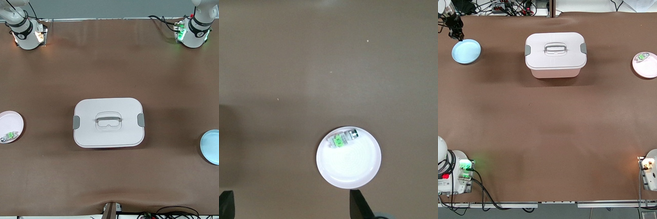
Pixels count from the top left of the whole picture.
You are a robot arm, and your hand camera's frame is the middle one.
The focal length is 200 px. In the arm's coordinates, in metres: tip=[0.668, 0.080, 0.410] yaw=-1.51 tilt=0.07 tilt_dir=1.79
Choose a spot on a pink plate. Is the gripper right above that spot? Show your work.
Pink plate: at (349, 164)
Going straight down, the gripper lands at: (309, 125)
Gap right in the picture ≈ 0.117 m
Gap up in the picture ≈ -0.120 m
Picture right, in the arm's axes = (cos(yaw), sin(yaw)) = (cos(-1.51), sin(-1.51)) = (0.061, -0.998)
Picture up, in the arm's axes = (-sin(yaw), cos(yaw)) = (0.998, 0.061)
Move = gap right × picture right + gap up × picture up = 0.117 × (0.061, -0.998) + (-0.120) × (0.998, 0.061) = (-0.113, -0.124) m
New position = tip + move = (0.668, 0.080) + (-0.113, -0.124) = (0.555, -0.044) m
Distance to move = √((-0.113)² + (-0.124)²) = 0.168 m
Lined up (within 0.02 m)? 0.168 ≥ 0.02, so no
